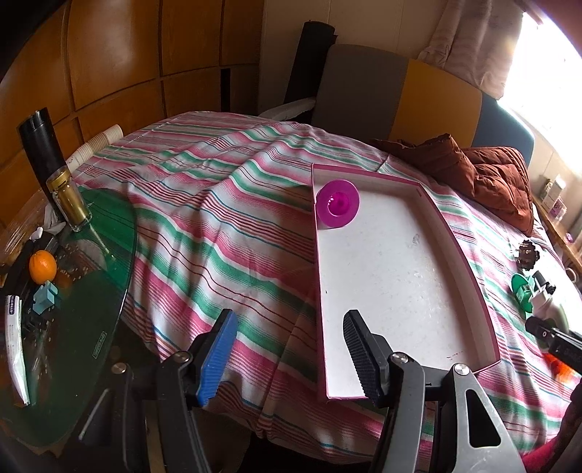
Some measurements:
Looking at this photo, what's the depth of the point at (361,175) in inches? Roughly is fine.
12 inches
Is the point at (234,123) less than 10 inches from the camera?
no
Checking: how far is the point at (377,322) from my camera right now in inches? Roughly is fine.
7 inches
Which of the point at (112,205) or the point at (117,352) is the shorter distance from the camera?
the point at (117,352)
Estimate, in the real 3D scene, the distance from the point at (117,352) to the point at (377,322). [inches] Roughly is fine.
10 inches
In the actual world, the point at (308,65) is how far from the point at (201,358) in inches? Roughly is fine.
48 inches
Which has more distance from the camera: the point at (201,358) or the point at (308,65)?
the point at (308,65)
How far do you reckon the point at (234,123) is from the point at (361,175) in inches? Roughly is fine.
15 inches
